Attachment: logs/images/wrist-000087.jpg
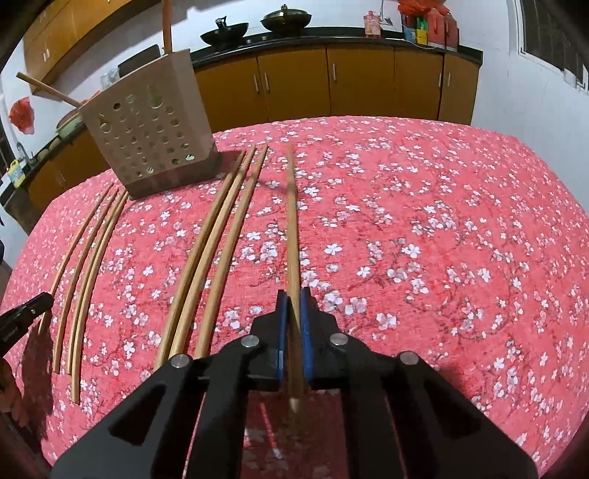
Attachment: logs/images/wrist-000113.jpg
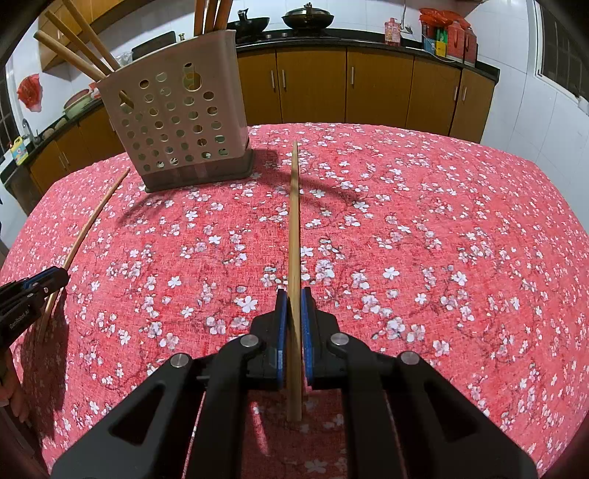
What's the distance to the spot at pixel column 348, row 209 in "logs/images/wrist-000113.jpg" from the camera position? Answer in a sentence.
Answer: The spot at pixel column 348, row 209 in "logs/images/wrist-000113.jpg" is at a depth of 0.178 m.
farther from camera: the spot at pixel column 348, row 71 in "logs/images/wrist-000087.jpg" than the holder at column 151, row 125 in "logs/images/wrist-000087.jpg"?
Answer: Yep
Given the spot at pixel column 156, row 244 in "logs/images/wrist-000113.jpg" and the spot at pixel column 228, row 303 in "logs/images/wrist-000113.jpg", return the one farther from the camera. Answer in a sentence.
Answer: When the spot at pixel column 156, row 244 in "logs/images/wrist-000113.jpg" and the spot at pixel column 228, row 303 in "logs/images/wrist-000113.jpg" are compared by camera distance, the farther is the spot at pixel column 156, row 244 in "logs/images/wrist-000113.jpg".
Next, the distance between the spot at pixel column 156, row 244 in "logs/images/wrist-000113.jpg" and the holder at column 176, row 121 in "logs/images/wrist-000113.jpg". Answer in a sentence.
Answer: Measured in 3D, the distance from the spot at pixel column 156, row 244 in "logs/images/wrist-000113.jpg" to the holder at column 176, row 121 in "logs/images/wrist-000113.jpg" is 0.109 m.
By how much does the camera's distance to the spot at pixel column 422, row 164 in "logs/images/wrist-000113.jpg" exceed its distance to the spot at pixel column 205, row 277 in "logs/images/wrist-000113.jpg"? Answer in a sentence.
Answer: How much farther the spot at pixel column 422, row 164 in "logs/images/wrist-000113.jpg" is than the spot at pixel column 205, row 277 in "logs/images/wrist-000113.jpg" from the camera: 0.082 m.
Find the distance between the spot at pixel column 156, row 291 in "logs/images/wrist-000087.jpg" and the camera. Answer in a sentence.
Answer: From where the picture was taken, the spot at pixel column 156, row 291 in "logs/images/wrist-000087.jpg" is about 0.143 m away.
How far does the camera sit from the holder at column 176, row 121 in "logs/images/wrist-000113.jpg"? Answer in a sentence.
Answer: The holder at column 176, row 121 in "logs/images/wrist-000113.jpg" lies at roughly 0.161 m from the camera.
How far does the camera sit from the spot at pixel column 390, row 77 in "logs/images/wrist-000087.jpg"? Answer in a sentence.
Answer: The distance from the camera to the spot at pixel column 390, row 77 in "logs/images/wrist-000087.jpg" is 1.019 m.
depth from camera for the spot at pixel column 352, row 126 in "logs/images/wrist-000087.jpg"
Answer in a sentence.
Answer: The spot at pixel column 352, row 126 in "logs/images/wrist-000087.jpg" sits 0.283 m from the camera.
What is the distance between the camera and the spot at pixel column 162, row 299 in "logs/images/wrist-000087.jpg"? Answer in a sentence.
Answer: The spot at pixel column 162, row 299 in "logs/images/wrist-000087.jpg" is at a depth of 0.139 m.
